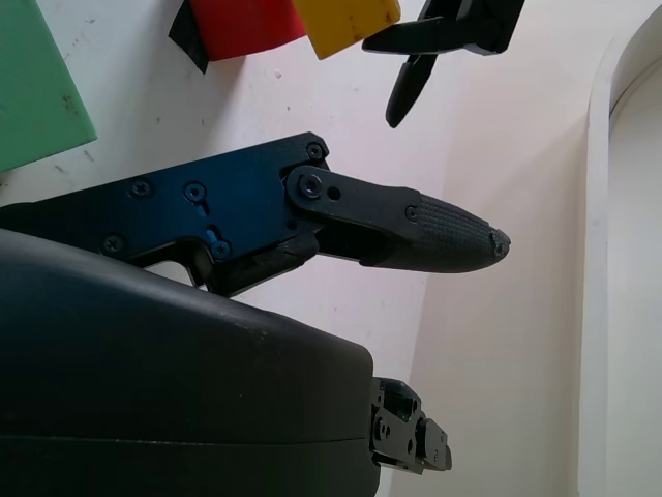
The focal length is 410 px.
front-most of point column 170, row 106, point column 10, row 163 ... point column 10, row 163
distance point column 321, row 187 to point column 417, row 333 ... 65.2 cm
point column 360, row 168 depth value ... 43.4 cm
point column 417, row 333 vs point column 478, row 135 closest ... point column 417, row 333
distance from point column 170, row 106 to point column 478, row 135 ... 72.2 cm
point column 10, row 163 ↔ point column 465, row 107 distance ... 84.7 cm
